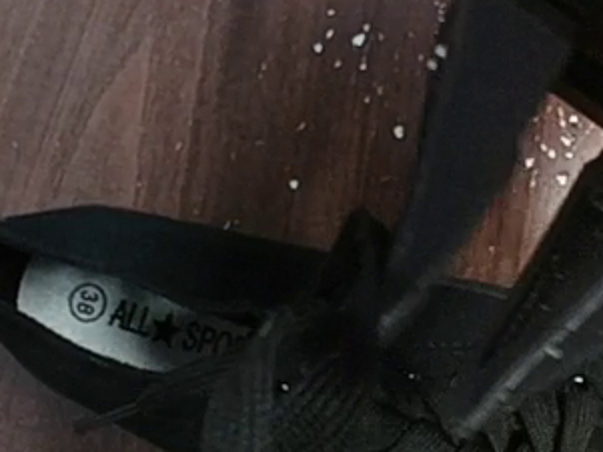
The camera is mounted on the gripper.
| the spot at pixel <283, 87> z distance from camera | 25cm |
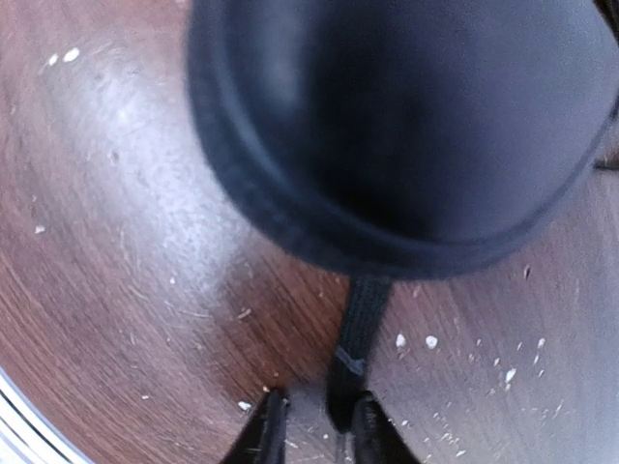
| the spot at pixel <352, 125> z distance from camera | 7cm |
